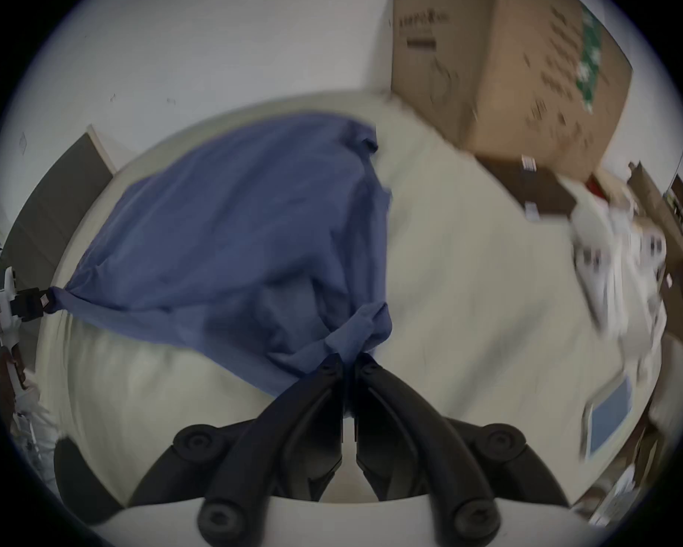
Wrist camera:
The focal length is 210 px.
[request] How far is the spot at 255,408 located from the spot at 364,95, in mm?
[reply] 647 millimetres
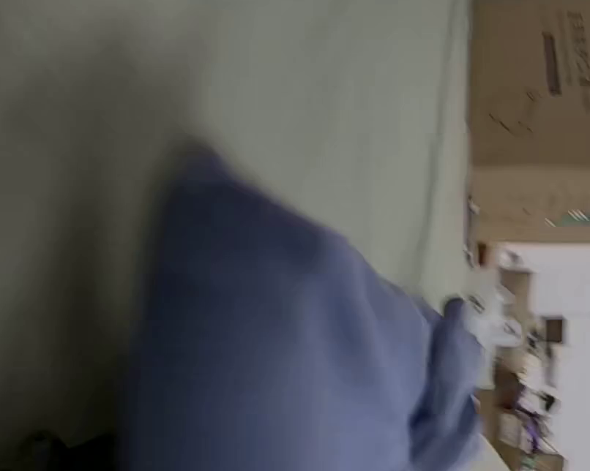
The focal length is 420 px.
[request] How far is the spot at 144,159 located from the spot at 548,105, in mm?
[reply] 956 millimetres
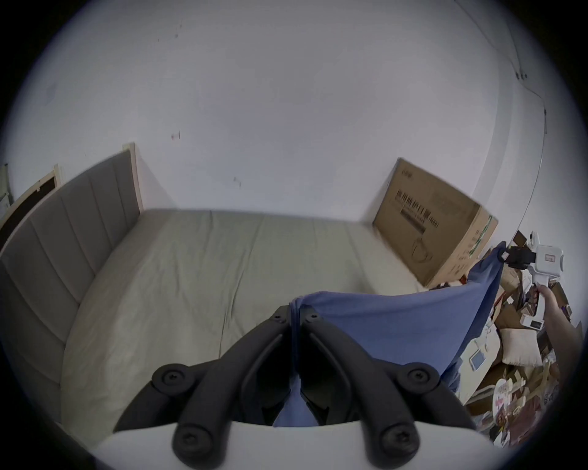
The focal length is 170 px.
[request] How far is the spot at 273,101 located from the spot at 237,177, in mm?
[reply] 414 millimetres
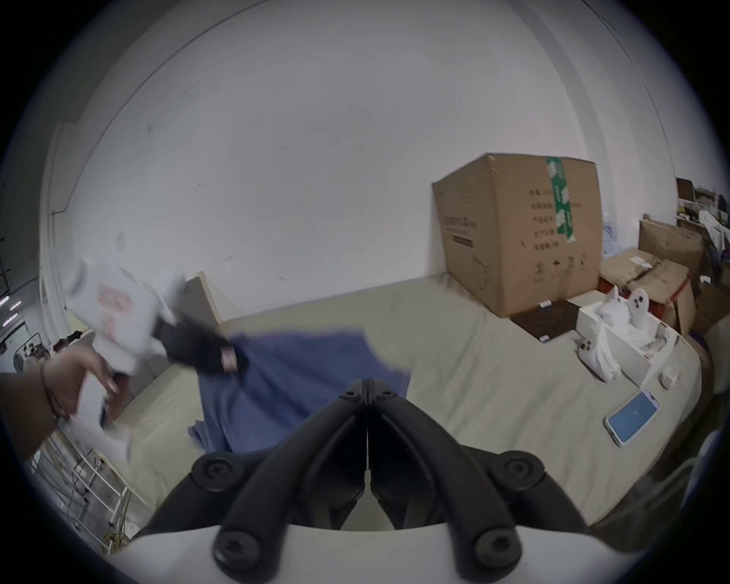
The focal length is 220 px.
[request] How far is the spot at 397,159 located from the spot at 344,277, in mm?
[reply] 705 millimetres
